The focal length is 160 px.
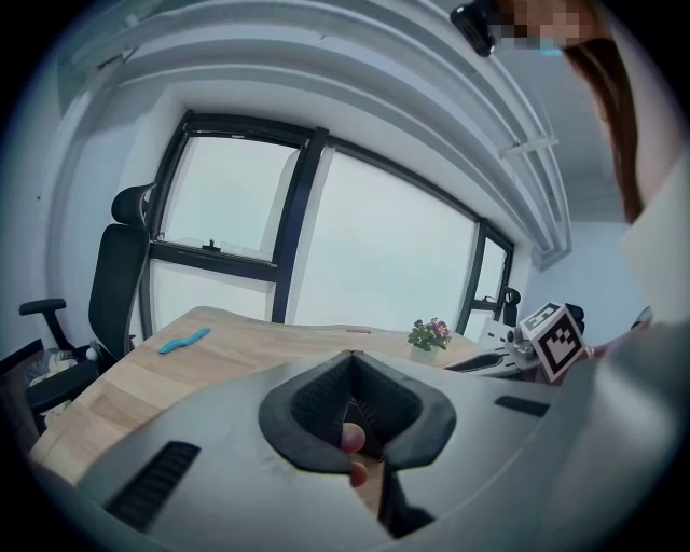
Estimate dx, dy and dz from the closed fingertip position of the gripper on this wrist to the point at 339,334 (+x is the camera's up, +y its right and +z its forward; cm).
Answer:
(-19.0, -4.5, 51.6)

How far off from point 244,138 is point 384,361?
1203mm

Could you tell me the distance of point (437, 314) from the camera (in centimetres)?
136.4

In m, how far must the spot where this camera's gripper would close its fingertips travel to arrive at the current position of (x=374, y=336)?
0.61

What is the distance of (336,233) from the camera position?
991 millimetres

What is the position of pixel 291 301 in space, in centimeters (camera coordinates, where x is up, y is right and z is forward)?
(-16.8, -34.9, 96.0)

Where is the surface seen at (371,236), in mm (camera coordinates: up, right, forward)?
(250, 154, 1062)

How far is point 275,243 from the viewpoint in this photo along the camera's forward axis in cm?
82.9

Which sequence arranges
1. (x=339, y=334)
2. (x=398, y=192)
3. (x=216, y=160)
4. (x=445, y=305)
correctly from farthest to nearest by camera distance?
(x=445, y=305)
(x=398, y=192)
(x=216, y=160)
(x=339, y=334)

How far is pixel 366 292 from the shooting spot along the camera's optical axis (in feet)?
3.63

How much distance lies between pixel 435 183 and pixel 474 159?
372mm

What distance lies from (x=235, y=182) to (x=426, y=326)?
1.17 metres

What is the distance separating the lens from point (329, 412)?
0.07m

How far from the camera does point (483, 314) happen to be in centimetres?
161.3

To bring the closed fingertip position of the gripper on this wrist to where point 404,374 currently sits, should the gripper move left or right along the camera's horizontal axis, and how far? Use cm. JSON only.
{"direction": "right", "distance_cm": 2.1}

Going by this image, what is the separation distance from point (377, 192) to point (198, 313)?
1.17 m

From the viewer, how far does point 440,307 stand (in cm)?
136.4

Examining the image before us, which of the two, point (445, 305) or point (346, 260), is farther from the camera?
point (445, 305)

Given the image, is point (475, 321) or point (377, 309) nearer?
point (377, 309)

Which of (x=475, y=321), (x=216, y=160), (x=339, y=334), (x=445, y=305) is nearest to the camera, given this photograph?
(x=339, y=334)

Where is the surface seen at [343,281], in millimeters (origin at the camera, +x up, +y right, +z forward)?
(-51, -32, 1046)

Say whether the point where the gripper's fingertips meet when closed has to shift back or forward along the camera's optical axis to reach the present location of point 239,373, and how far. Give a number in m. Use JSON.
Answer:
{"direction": "forward", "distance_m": 0.184}

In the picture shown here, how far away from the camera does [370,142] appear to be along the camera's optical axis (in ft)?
2.74

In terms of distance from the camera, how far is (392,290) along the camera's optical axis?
1.17m

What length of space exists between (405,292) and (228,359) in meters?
1.16

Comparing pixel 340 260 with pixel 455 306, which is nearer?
pixel 340 260

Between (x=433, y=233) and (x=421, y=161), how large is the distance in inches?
22.73
